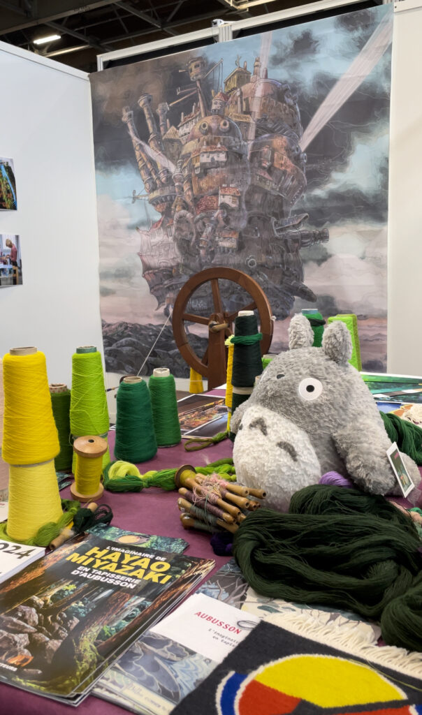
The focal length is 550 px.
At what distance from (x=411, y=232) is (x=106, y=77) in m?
2.52

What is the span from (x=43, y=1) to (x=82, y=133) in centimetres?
318

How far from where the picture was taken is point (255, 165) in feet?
11.4

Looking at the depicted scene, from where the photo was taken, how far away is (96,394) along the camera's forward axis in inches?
47.6

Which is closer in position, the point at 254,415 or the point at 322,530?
the point at 322,530

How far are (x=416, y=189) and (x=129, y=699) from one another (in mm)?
3023

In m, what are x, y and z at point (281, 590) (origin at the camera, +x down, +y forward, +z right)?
(0.33, 0.78, 0.10)

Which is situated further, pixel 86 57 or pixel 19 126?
pixel 86 57

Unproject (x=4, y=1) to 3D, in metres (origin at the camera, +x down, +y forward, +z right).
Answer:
(-3.90, 6.01, -2.26)

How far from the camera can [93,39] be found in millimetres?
7156

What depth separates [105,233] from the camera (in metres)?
4.22

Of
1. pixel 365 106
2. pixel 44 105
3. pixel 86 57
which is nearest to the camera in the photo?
pixel 365 106

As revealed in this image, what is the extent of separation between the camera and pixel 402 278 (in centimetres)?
314

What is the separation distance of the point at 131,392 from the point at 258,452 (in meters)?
0.46

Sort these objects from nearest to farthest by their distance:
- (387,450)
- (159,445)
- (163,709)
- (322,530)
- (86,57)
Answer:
1. (163,709)
2. (322,530)
3. (387,450)
4. (159,445)
5. (86,57)

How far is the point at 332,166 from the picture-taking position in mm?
3232

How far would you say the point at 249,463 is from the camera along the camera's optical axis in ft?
3.15

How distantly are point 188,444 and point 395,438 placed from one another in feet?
1.81

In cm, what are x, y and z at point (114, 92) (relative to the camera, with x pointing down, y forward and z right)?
(-194, 402, -70)

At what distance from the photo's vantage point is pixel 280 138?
338cm

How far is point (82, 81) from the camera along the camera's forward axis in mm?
4090

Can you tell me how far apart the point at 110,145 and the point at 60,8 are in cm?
311
